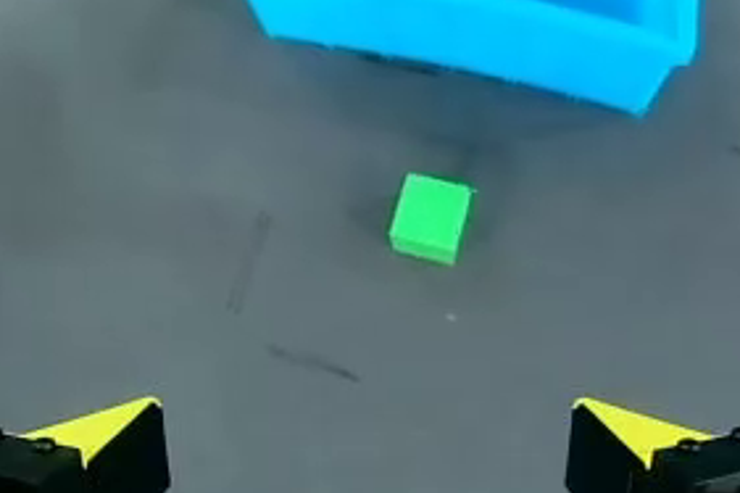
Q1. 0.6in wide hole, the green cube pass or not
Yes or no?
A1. No

